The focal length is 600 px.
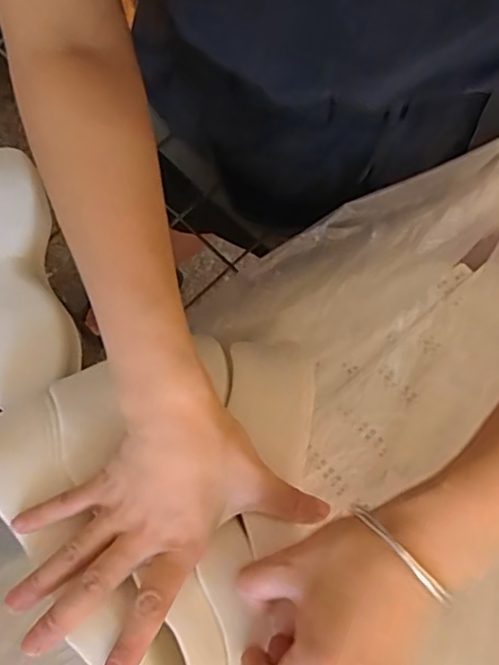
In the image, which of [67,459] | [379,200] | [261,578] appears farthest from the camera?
[379,200]

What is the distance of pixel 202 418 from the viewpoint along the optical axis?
0.310 m

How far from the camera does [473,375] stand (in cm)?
47.0

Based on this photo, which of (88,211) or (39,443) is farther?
(39,443)

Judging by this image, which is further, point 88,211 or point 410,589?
point 88,211

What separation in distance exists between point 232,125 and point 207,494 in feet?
0.955

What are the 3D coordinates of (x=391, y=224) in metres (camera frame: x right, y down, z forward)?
(0.104, -0.081, 0.477)

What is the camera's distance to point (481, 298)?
1.617 feet

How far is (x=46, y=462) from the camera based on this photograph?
0.359m

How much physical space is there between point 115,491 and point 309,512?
115 millimetres

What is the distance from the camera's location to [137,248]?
31.0 cm

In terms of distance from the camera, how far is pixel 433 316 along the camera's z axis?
1.660 ft

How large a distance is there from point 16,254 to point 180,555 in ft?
0.958

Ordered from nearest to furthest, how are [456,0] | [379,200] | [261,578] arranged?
[456,0], [261,578], [379,200]

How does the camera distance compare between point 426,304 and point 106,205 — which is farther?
point 426,304

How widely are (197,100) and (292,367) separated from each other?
22.1cm

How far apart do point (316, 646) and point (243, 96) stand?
36.1cm

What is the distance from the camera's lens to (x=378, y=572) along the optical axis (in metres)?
0.270

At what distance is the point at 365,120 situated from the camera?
0.428 meters

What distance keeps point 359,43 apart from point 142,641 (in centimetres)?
30.2

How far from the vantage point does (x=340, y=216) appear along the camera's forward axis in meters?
0.473

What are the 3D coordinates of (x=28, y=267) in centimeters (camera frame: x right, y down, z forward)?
(-18.7, -5.3, 48.0)

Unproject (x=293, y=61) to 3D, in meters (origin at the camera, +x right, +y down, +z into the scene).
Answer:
(0.018, -0.127, 0.292)
